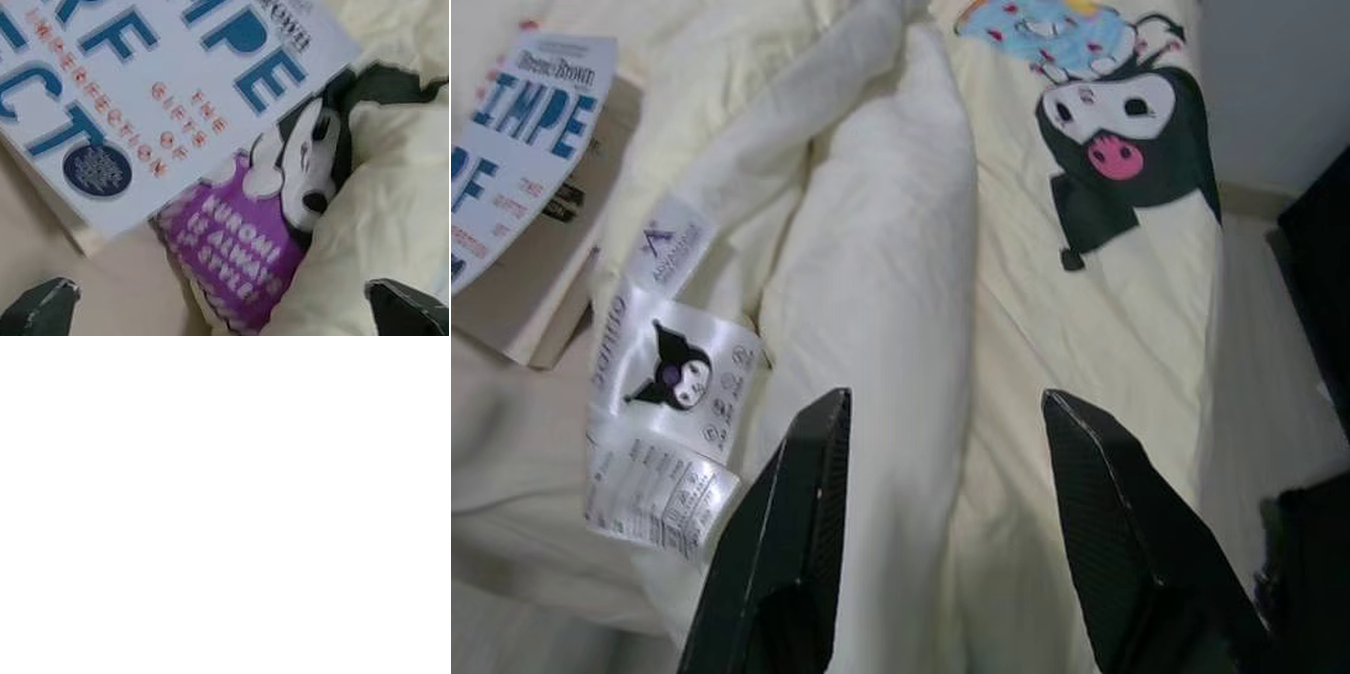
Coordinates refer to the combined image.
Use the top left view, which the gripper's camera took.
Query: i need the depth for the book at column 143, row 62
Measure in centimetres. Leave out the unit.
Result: 28.9
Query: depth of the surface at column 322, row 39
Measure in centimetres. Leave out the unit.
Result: 32.9
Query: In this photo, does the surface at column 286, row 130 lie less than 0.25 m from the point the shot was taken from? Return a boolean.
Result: False
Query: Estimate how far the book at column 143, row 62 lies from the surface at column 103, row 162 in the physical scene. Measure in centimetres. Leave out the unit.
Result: 6.6
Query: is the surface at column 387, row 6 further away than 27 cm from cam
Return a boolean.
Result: True
